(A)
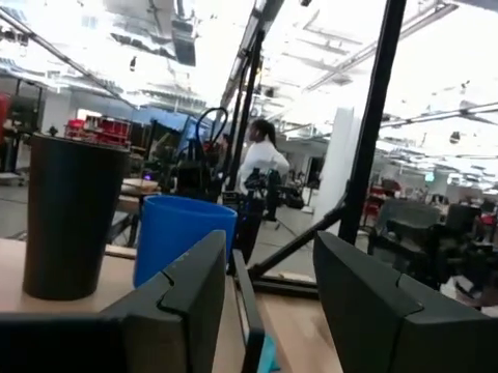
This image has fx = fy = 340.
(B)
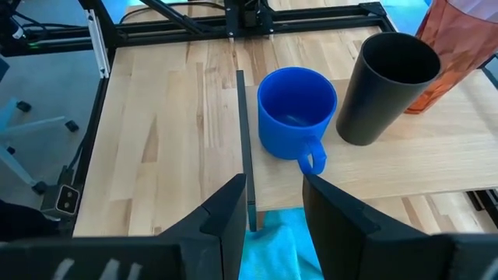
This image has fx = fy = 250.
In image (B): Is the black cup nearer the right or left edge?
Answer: right
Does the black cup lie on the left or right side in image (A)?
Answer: left
